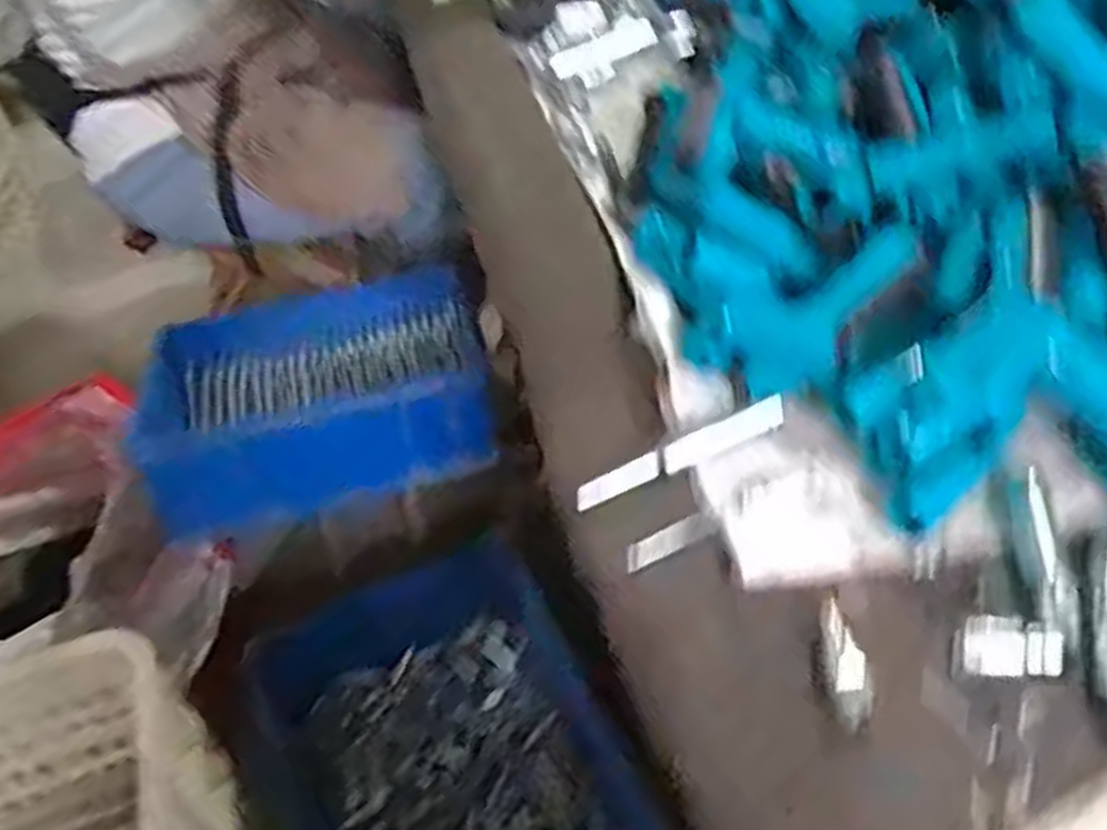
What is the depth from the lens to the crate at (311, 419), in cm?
103.0
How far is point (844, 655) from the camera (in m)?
0.456
